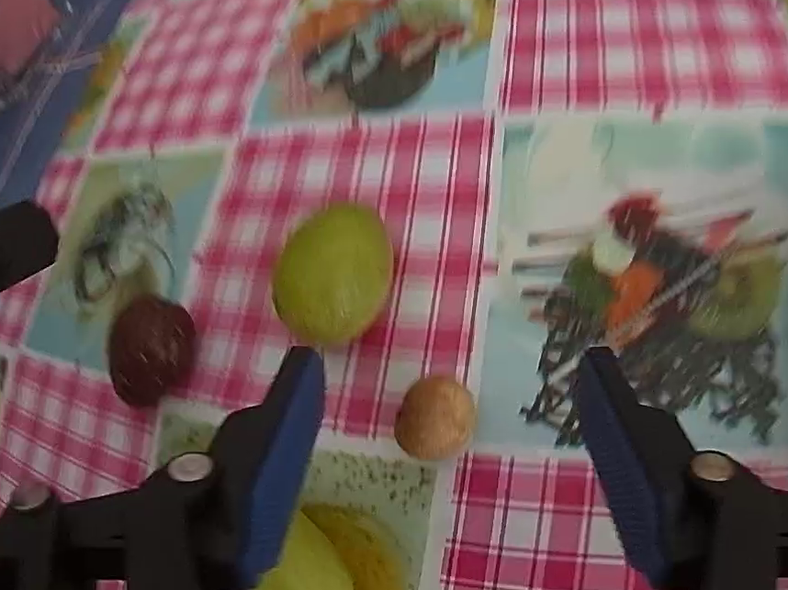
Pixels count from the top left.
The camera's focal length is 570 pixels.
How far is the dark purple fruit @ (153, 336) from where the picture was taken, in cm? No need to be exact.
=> Roughly 18 centimeters from the viewpoint.
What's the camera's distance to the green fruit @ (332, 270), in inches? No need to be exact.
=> Roughly 7 inches from the viewpoint.
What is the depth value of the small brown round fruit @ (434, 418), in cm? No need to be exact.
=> Looks like 15 centimeters.
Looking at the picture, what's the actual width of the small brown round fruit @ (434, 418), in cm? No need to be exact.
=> I'd put it at 2 centimeters.
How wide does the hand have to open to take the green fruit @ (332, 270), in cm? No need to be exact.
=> 4 centimeters, roughly.
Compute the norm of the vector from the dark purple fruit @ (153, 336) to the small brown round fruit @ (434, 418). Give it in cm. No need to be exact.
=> Roughly 11 centimeters in a straight line.
